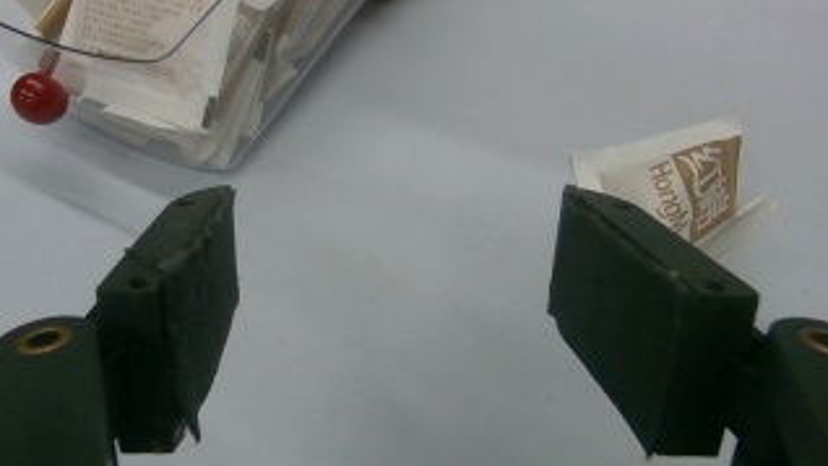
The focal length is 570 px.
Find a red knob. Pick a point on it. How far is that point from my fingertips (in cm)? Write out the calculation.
Where the fingertips would meet: pixel (387, 217), depth ≈ 11.2 cm
Red knob: pixel (37, 95), depth ≈ 18.3 cm
Forward = object depth − fingertip depth = 18.3 − 11.2 = 7.1 cm
Right of the fingertips ≈ -10.8 cm
Down from the fingertips ≈ -3.6 cm
Distance = √(forward² + right² + down²) = √(7.1² + (-10.8)² + (-3.6)²) = 13.4 cm
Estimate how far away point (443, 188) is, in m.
0.192
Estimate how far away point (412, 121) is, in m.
0.212
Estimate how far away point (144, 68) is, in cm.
18.4
